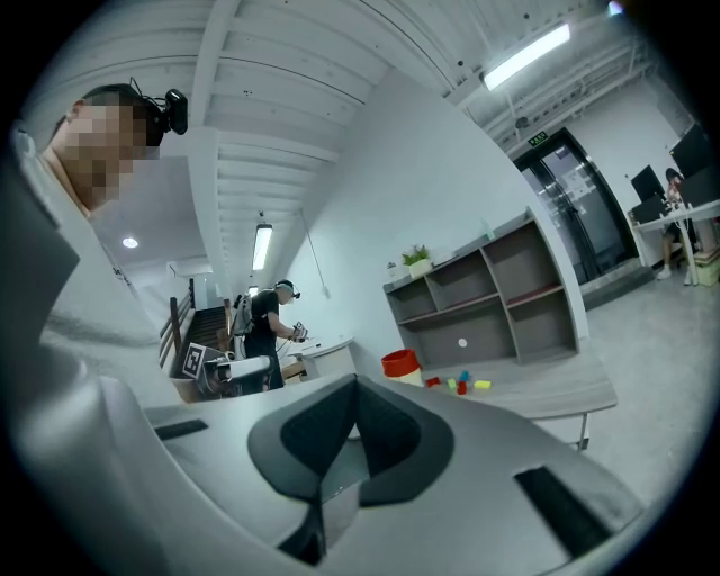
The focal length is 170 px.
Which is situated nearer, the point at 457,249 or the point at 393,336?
the point at 457,249

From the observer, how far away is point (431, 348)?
3.350 feet

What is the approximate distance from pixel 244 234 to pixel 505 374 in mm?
3226

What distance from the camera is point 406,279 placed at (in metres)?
1.028

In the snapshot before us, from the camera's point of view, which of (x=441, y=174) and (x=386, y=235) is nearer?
(x=441, y=174)

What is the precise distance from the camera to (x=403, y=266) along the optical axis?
110.9 centimetres

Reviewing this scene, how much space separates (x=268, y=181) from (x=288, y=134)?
662mm

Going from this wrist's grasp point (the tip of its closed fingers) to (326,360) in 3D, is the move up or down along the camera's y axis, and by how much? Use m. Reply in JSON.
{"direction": "down", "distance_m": 0.477}

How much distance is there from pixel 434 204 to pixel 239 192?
6.860ft

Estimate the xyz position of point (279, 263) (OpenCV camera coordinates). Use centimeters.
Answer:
(-166.0, -47.4, 333.9)

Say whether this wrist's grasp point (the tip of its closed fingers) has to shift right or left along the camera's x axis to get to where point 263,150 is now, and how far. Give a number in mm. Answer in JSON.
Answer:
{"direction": "left", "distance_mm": 929}

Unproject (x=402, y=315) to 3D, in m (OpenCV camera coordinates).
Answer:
(0.289, 0.195, 1.104)

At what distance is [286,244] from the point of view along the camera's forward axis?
2905 mm

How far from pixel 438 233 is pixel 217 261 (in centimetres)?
306.9

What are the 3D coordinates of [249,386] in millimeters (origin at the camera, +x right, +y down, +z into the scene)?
(-232, 212, 291)

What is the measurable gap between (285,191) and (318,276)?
1.182 meters

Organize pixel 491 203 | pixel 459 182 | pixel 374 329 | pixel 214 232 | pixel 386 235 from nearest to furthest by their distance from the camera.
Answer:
pixel 491 203 → pixel 459 182 → pixel 386 235 → pixel 374 329 → pixel 214 232

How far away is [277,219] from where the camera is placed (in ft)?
7.664

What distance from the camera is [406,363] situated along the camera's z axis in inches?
29.76

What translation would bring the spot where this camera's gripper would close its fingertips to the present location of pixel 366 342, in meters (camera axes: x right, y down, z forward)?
(0.075, 0.472, 1.428)

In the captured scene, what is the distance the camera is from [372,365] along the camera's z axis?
58.94 inches

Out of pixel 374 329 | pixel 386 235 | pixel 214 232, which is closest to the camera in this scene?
pixel 386 235

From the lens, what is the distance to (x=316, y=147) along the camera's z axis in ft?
4.262

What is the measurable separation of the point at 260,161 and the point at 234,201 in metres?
0.654

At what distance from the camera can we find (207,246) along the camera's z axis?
1.873 metres

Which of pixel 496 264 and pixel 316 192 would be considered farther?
pixel 316 192

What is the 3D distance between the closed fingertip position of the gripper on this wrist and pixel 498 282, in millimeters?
801
